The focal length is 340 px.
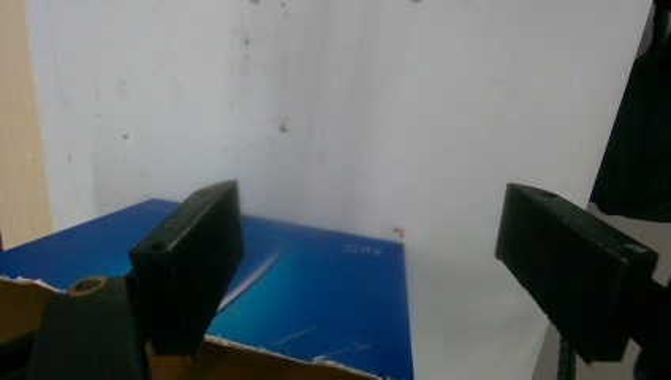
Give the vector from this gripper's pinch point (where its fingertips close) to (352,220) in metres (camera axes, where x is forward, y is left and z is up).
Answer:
(0.195, -0.005, -0.020)

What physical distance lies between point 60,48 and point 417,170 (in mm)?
338

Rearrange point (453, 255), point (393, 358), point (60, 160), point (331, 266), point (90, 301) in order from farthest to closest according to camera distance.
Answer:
point (60, 160), point (453, 255), point (331, 266), point (393, 358), point (90, 301)

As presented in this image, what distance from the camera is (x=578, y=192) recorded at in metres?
0.275

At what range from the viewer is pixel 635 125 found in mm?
364

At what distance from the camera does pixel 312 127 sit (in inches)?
11.52

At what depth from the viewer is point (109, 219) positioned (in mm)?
271

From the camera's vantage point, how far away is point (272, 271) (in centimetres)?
23.0

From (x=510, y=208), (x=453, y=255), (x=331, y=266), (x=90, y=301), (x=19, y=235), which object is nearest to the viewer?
(x=90, y=301)

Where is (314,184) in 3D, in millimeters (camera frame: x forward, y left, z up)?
(305, 19, 5)

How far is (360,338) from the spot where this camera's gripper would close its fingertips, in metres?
0.092

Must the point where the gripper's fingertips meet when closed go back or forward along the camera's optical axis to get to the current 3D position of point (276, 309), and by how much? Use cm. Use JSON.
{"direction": "forward", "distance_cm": 7.6}

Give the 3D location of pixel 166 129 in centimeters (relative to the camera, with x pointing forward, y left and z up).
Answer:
(31.3, 15.5, 5.6)

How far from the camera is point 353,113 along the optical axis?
0.934 ft

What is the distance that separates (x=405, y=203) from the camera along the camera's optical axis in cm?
29.7

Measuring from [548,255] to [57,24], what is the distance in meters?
0.407

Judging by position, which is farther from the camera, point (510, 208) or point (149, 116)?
point (149, 116)

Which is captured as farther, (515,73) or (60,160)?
(60,160)

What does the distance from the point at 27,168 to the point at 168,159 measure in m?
0.173

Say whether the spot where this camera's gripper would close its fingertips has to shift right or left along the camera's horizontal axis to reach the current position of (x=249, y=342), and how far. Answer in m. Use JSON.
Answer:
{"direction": "left", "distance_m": 0.051}

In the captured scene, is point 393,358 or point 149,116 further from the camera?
point 149,116

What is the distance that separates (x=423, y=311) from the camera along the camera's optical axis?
32.1cm

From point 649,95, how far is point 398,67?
29.6 centimetres

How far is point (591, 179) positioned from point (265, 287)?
0.263 meters

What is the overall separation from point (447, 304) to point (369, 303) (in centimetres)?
14.1

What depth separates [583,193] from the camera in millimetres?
274

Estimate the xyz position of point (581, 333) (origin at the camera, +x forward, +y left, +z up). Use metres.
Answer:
(0.073, -0.053, -0.031)
